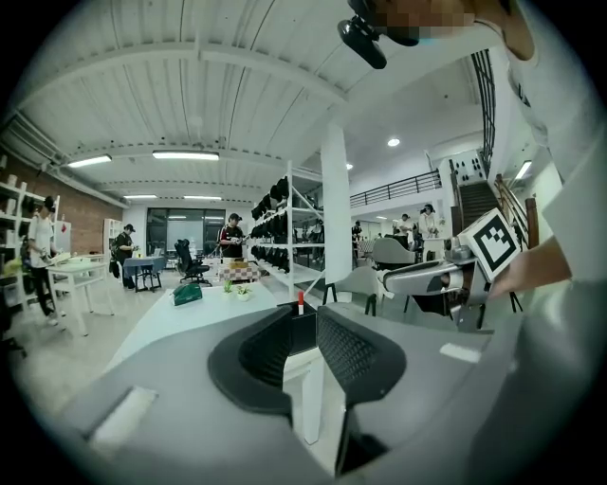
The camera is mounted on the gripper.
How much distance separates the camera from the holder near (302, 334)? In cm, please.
32.5 cm.
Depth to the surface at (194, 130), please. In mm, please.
1613 mm.
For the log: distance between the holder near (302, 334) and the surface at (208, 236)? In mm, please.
5351 mm.
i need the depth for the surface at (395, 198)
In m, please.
6.162 m.
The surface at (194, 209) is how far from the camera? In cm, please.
420.6 cm.
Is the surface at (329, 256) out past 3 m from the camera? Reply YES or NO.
NO.
